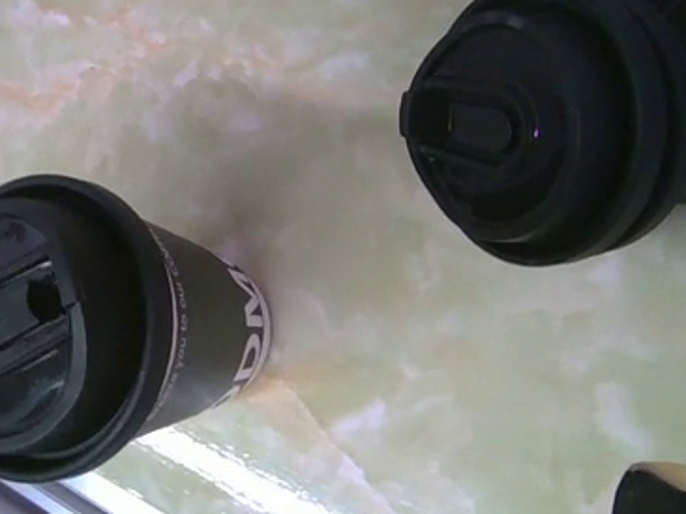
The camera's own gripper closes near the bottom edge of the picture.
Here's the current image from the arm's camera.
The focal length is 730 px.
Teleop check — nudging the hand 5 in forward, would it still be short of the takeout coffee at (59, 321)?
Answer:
No.
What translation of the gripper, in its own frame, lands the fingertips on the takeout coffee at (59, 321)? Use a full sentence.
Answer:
The TCP reaches the takeout coffee at (59, 321) after a tool-frame translation of 50 mm left, 33 mm down and 95 mm forward.
